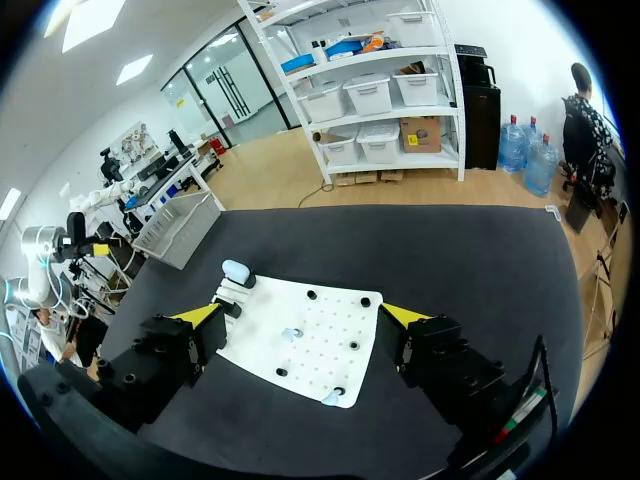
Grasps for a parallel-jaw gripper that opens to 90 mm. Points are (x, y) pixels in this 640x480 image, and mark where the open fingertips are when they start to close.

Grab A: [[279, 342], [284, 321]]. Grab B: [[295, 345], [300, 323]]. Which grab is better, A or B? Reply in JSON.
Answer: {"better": "B", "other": "slips"}

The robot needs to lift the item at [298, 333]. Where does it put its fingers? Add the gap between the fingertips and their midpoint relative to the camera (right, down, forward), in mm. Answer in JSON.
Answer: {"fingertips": [[294, 344], [297, 323]], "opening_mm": 32, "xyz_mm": [-16, 138, 268]}

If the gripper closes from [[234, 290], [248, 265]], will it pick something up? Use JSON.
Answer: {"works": true}

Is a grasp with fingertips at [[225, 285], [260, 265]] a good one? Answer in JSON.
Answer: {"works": true}

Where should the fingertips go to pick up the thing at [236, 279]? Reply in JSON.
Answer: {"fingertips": [[233, 292], [250, 262]]}

